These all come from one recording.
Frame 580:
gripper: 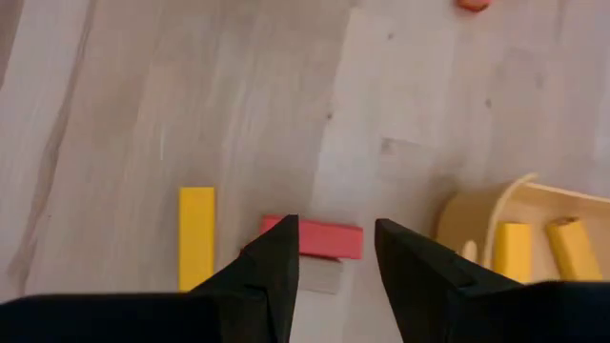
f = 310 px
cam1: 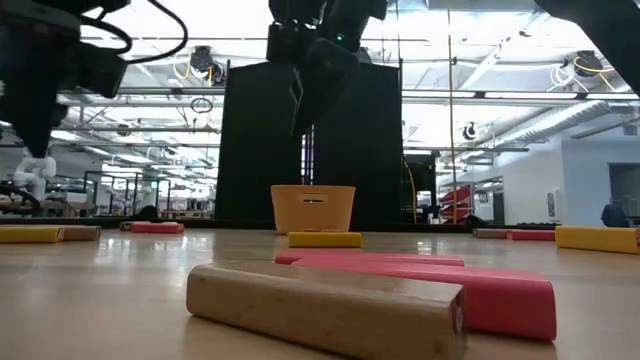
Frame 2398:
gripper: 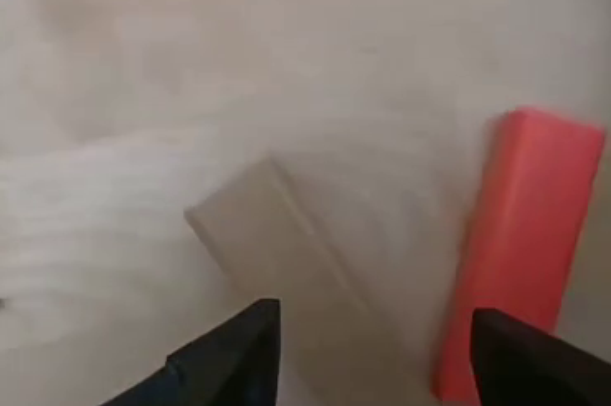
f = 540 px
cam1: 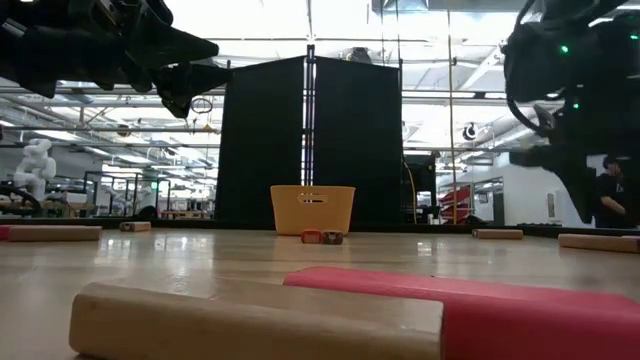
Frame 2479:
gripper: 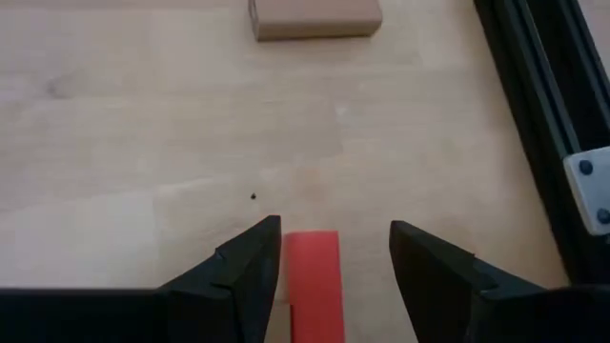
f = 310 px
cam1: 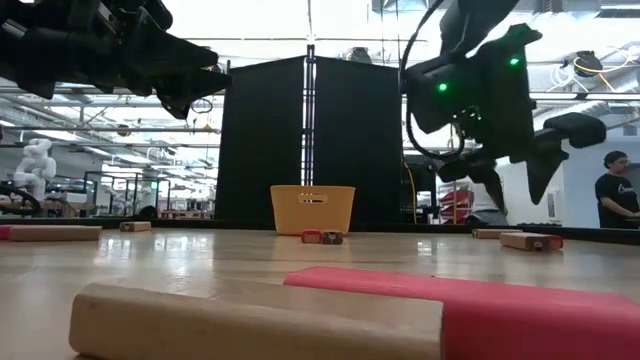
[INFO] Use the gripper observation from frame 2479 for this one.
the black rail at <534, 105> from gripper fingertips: 18 centimetres
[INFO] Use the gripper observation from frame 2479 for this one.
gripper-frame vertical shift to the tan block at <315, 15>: 8 centimetres up
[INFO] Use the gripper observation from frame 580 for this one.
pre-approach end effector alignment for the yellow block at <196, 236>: 9 centimetres to the left, 6 centimetres down
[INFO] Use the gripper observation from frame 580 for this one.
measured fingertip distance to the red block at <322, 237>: 12 centimetres
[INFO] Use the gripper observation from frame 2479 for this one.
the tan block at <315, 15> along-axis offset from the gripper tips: 11 centimetres
